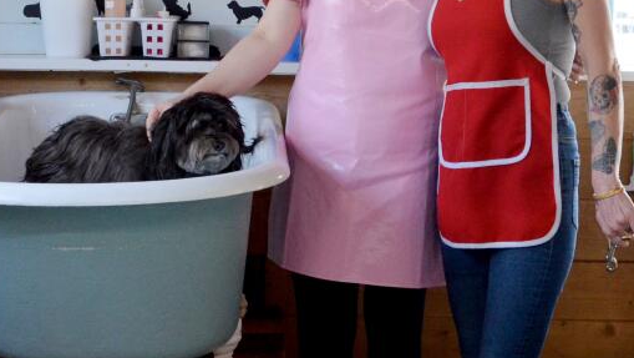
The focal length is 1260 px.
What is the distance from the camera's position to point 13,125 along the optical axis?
3180 mm

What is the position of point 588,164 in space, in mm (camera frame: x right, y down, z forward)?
(716, -40, 3369)

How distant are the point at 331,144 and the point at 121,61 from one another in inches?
36.9

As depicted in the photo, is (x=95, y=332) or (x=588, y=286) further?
(x=588, y=286)

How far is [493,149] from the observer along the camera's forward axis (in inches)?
90.5

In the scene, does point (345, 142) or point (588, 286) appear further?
point (588, 286)

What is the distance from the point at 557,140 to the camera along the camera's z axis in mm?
2289

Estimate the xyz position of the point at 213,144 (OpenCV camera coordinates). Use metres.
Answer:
(-0.20, -0.07, 2.46)

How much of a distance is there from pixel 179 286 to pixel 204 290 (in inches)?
2.8

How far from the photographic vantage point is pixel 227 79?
2.64 m

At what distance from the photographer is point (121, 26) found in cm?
331

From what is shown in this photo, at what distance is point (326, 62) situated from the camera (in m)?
2.58

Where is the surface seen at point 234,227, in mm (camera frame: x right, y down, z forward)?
(-163, 96, 2492)

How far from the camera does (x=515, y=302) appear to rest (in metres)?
2.25

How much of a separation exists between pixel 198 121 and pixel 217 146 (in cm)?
6

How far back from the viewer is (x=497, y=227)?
90.1 inches

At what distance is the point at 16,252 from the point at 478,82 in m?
0.90

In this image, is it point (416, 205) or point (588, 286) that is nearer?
point (416, 205)

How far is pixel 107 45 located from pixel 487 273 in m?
1.41

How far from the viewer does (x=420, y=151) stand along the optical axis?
8.31 ft

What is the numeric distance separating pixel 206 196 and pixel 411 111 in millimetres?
499
